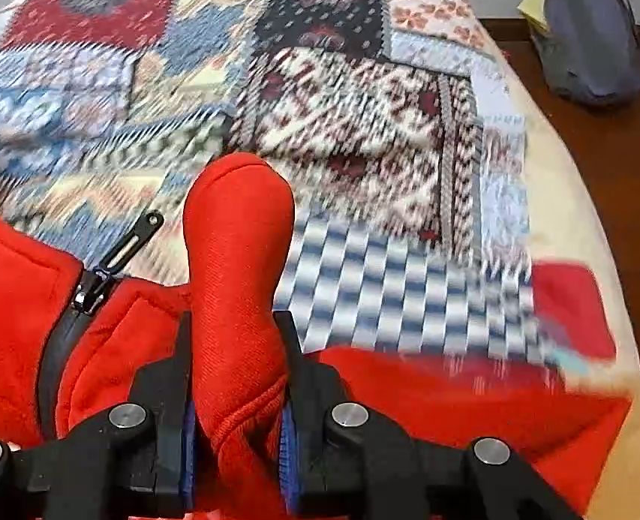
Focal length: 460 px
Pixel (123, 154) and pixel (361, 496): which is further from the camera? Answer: pixel (123, 154)
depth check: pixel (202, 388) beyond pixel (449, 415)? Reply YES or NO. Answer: NO
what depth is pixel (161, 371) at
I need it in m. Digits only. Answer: 0.093
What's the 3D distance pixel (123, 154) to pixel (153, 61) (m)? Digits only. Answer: 0.148
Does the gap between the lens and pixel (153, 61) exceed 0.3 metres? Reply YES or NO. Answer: YES
